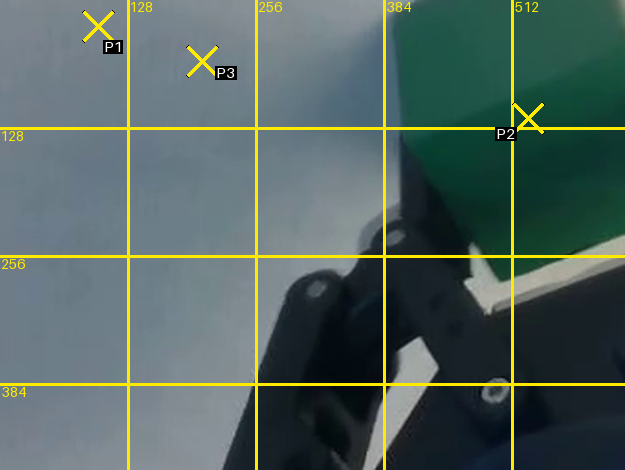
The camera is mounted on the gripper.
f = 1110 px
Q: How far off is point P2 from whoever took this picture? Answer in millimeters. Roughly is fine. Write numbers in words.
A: two hundred twenty-two millimetres
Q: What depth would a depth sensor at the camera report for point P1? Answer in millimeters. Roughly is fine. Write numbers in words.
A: two hundred sixty-eight millimetres
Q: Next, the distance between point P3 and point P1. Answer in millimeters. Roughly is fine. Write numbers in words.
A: twenty-five millimetres
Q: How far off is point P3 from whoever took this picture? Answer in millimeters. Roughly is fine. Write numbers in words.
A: two hundred seventy-four millimetres
